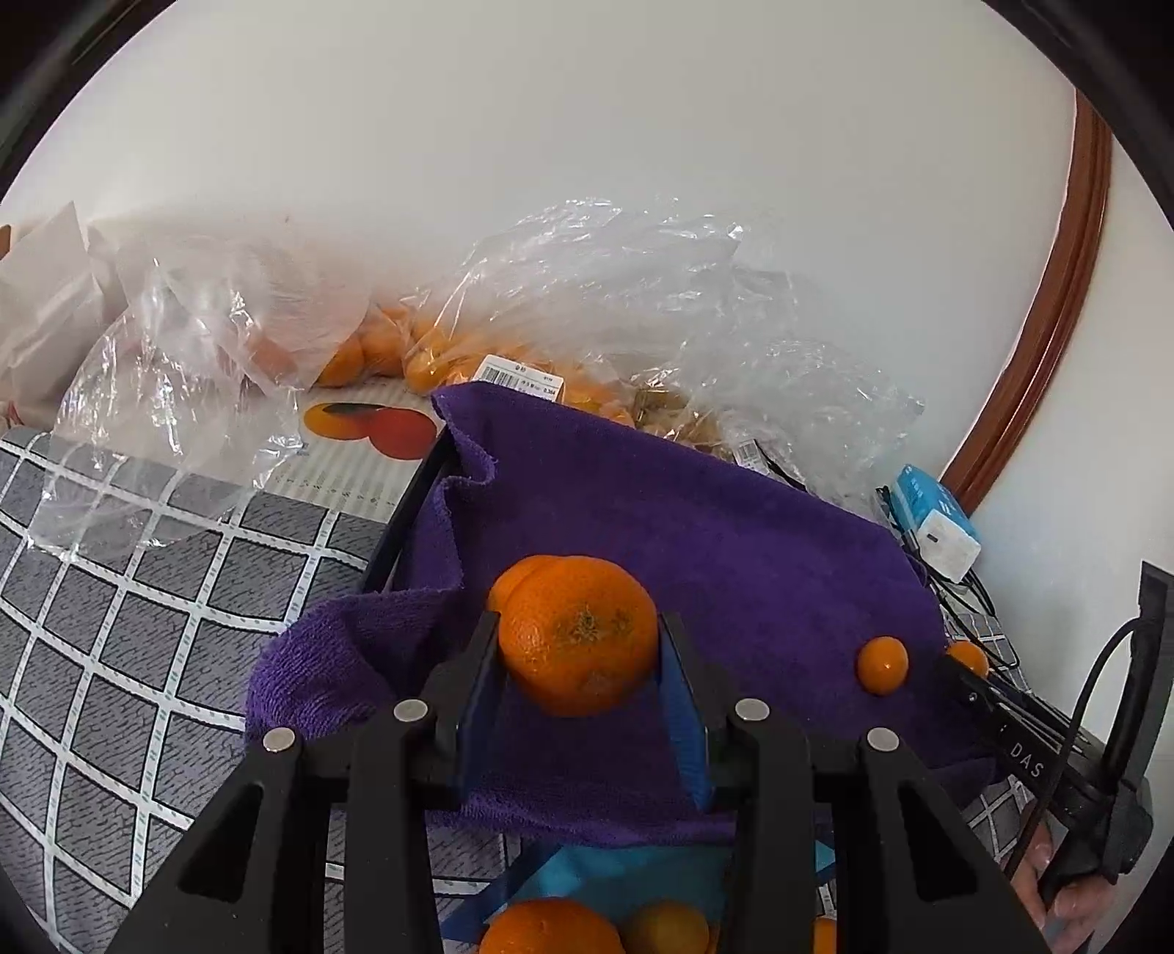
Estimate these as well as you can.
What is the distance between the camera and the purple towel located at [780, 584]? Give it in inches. About 9.9 inches
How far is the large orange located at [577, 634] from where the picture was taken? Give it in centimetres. About 10.1 centimetres
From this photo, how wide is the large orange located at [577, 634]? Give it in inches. About 1.5 inches
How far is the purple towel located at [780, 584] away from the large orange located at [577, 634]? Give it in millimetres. About 195 millimetres
